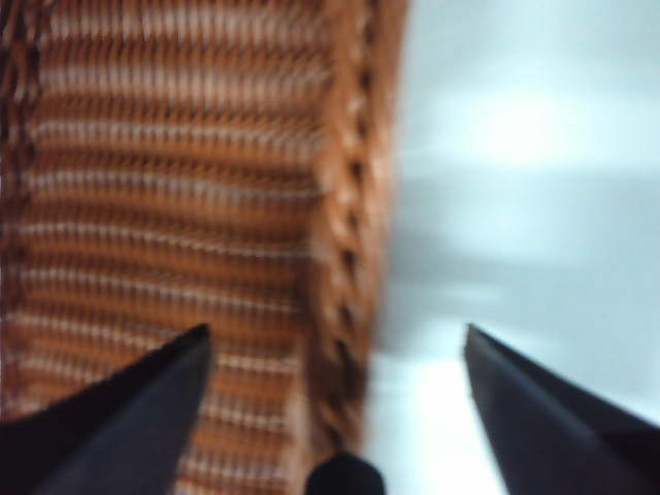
### distance from camera to the spot at pixel (x=399, y=22)? Tell me briefly.
0.145 meters, roughly.

### distance from camera to the spot at pixel (x=591, y=40)? Tell me briefly.
0.155 meters, roughly.

### distance from camera to the spot at pixel (x=127, y=410)? Tell me briefly.
0.085 meters, roughly.

### distance from camera to the spot at pixel (x=615, y=401)? Tell me briefly.
0.157 meters, roughly.

### distance from camera to the spot at pixel (x=36, y=48)? Tell me briefly.
0.187 meters, roughly.

### distance from camera to the spot at pixel (x=466, y=135)? Tell me briefly.
0.166 meters, roughly.

